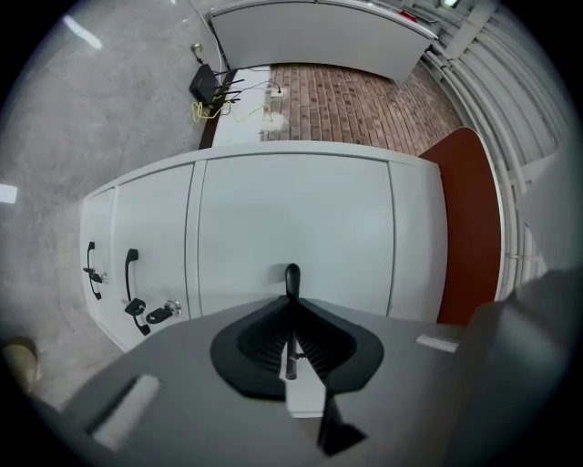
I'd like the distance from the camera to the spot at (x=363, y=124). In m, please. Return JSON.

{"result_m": 0.737}

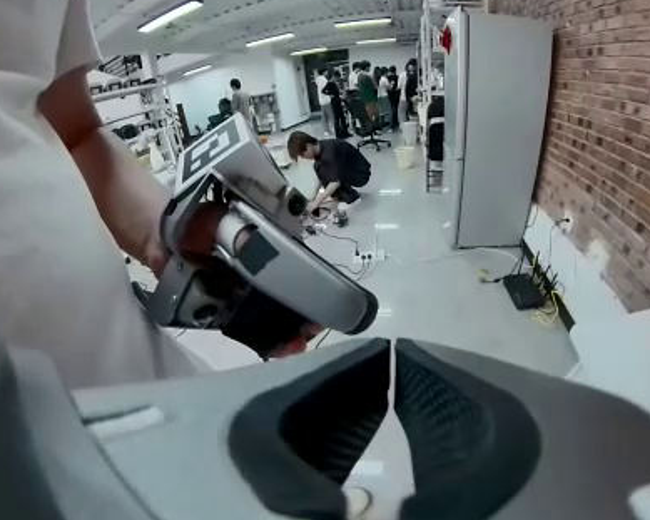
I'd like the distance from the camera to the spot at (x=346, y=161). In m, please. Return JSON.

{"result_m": 2.254}

